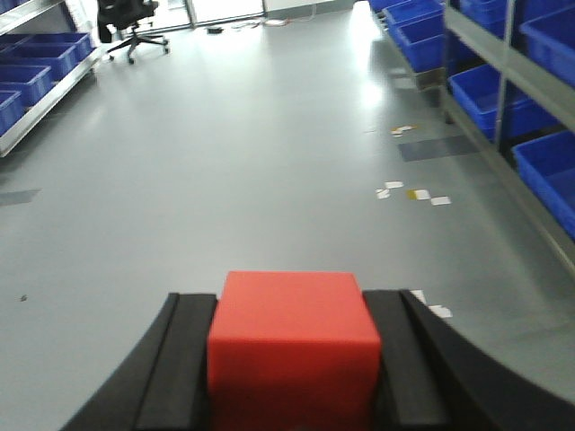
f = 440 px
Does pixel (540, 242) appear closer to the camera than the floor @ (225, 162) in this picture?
yep
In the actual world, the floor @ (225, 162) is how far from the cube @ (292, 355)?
around 2.3 m
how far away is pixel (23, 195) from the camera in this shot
around 2.3 m
